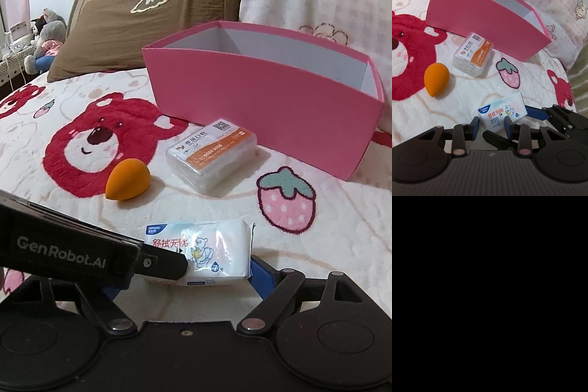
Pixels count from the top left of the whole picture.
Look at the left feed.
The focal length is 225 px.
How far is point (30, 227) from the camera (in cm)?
6.0
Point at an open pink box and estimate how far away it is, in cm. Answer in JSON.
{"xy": [266, 90], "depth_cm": 19.0}
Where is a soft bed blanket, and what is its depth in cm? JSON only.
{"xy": [339, 241], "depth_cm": 16.6}
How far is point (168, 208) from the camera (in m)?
0.22
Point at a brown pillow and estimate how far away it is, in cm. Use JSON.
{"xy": [133, 33], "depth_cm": 41.0}
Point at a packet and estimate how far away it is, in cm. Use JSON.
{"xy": [203, 250], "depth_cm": 13.5}
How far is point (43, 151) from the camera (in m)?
0.32
